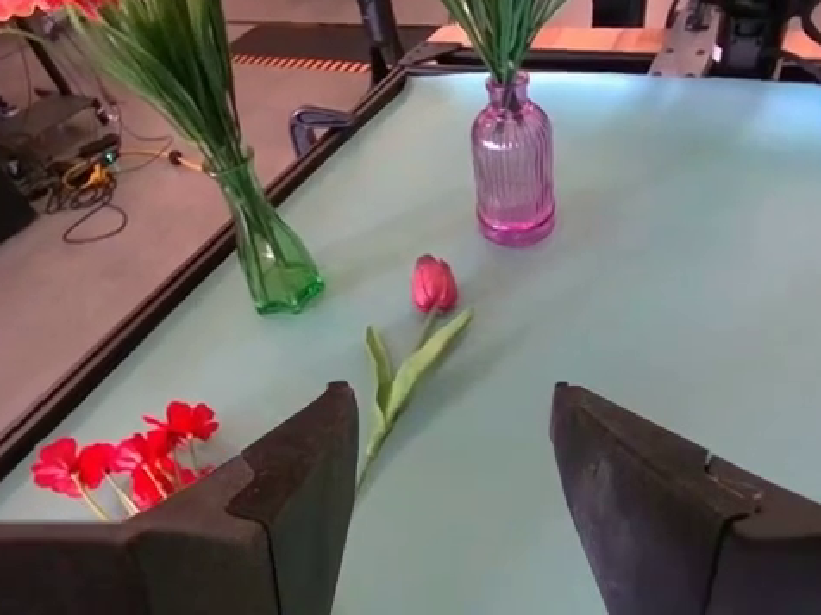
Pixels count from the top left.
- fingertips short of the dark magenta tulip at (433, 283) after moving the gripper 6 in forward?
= Yes.
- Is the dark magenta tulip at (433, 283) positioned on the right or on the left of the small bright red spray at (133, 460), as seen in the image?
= right
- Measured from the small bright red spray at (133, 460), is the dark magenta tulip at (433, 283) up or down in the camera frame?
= up
